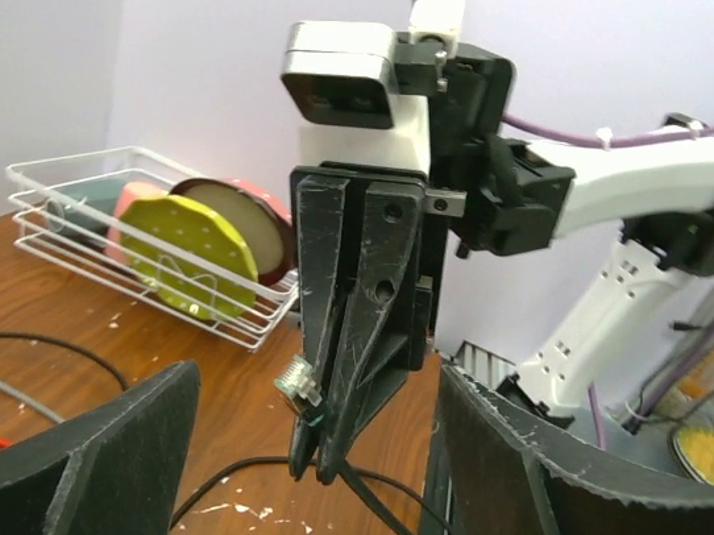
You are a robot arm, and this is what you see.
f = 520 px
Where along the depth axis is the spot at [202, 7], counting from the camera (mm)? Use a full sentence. The spot at [202, 7] appears at a camera distance of 806 mm.
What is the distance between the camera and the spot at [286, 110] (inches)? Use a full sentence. Along the camera's viewing axis, the spot at [286, 110] is 33.0 in out.
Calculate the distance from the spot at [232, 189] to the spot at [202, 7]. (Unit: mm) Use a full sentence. The spot at [232, 189] and the spot at [202, 7] are 337 mm apart.
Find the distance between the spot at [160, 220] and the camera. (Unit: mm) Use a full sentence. From where the picture was taken, the spot at [160, 220] is about 618 mm away.
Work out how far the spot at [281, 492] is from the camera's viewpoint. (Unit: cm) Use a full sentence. The spot at [281, 492] is at a depth of 52.0 cm.
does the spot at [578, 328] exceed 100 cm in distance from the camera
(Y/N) N.
